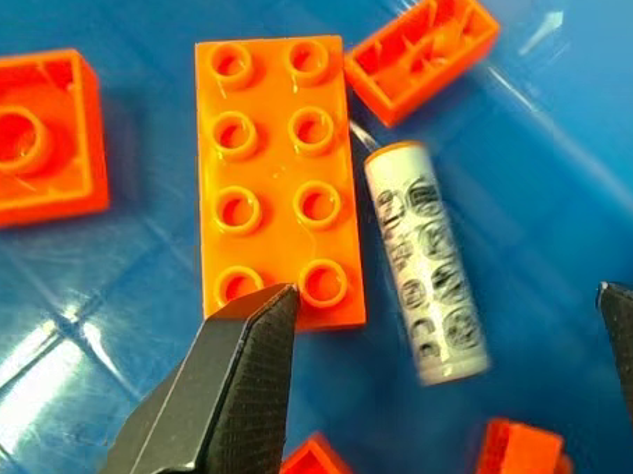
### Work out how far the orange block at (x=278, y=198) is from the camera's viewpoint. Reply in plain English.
It's about 111mm away.

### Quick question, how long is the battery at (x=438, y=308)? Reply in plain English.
Maybe 50mm.

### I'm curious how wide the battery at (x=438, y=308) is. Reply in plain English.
My estimate is 14mm.

